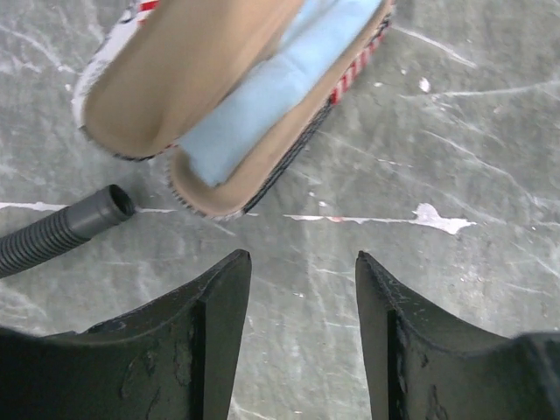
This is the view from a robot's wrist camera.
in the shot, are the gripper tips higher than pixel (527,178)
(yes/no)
No.
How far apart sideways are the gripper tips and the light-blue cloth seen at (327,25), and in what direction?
For the light-blue cloth seen at (327,25): 1.0 cm to the right.
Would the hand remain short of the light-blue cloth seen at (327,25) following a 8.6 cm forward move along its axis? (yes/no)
Yes.
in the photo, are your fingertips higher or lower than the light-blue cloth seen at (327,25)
In the photo, the fingertips appear lower than the light-blue cloth seen at (327,25).
